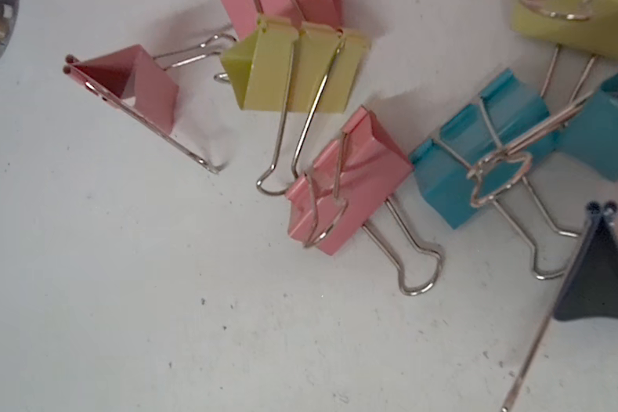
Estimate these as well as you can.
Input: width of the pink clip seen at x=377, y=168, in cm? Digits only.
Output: 3.0
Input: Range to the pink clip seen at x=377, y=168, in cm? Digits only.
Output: 19.9
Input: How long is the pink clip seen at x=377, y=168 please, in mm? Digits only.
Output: 57
